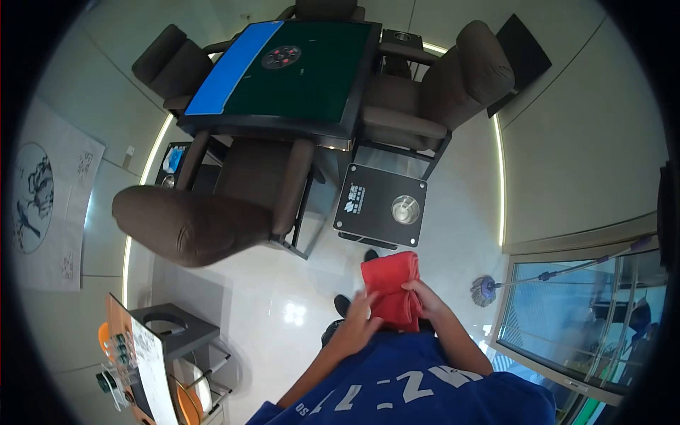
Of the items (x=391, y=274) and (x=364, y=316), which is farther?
(x=391, y=274)

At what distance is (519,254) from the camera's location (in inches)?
57.65

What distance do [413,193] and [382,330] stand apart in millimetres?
681

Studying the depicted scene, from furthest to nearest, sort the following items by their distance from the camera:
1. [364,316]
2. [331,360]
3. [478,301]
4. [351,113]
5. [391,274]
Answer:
[478,301] > [351,113] > [391,274] > [364,316] > [331,360]

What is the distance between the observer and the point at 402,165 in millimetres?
1600

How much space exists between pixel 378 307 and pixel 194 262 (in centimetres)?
45.2

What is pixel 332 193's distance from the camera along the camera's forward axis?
1.516 metres

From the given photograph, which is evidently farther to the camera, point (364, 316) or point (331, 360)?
point (364, 316)

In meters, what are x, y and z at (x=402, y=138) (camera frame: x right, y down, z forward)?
(0.323, -0.428, 1.114)

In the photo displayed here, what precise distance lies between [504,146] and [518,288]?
1.347 metres

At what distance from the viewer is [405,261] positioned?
0.458 meters

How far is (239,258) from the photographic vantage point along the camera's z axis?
137.3 cm

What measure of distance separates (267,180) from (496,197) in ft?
5.952

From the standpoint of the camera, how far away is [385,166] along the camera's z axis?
152.5cm

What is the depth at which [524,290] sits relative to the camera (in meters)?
1.444

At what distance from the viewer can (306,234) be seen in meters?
1.495

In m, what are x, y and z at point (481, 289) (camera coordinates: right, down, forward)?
(1.086, 0.575, 1.394)

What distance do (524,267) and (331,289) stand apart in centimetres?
173.2

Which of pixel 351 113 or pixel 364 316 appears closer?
pixel 364 316

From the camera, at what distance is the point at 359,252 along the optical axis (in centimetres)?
140.6

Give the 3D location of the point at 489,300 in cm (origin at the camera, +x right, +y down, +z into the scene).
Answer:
(118.7, 68.1, 137.8)

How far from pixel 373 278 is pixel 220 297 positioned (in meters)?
1.471

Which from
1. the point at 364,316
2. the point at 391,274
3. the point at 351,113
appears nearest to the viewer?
the point at 364,316
